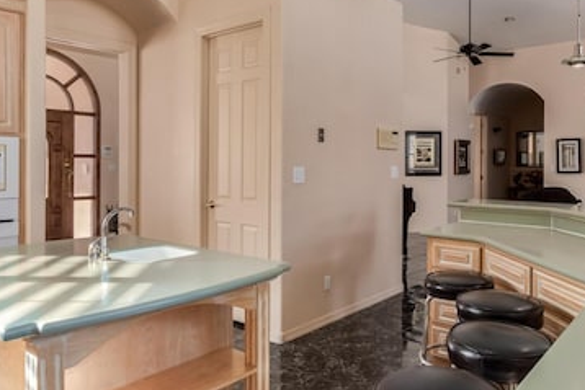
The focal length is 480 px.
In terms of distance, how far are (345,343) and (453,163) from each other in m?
5.94

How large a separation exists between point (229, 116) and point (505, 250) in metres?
2.34

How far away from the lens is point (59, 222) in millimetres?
7025

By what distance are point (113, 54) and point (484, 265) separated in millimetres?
3639

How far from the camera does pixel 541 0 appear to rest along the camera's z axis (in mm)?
6219

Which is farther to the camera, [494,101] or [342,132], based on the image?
[494,101]

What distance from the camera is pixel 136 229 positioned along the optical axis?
14.8ft

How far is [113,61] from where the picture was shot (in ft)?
23.5

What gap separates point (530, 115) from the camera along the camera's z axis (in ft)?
34.2

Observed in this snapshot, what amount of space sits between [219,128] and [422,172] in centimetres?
526

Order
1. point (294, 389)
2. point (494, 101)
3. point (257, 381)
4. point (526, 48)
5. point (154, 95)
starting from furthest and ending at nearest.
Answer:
point (494, 101) → point (526, 48) → point (154, 95) → point (294, 389) → point (257, 381)

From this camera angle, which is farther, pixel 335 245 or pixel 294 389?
pixel 335 245

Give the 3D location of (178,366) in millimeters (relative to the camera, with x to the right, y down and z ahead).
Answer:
(-435, 667, 1975)

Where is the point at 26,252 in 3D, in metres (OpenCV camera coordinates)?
(-1.14, 0.24, 2.22)

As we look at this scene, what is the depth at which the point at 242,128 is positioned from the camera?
3.75m

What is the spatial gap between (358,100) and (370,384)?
2.28 metres

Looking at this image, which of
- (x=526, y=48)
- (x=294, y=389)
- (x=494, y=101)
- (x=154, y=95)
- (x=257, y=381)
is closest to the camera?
(x=257, y=381)

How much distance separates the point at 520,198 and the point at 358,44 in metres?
4.52

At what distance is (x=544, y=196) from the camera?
20.7ft

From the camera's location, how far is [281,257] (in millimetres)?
3468

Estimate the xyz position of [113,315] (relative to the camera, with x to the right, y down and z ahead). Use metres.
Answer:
(-0.50, 0.34, 1.43)

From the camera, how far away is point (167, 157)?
4259mm

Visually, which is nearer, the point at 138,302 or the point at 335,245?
the point at 138,302
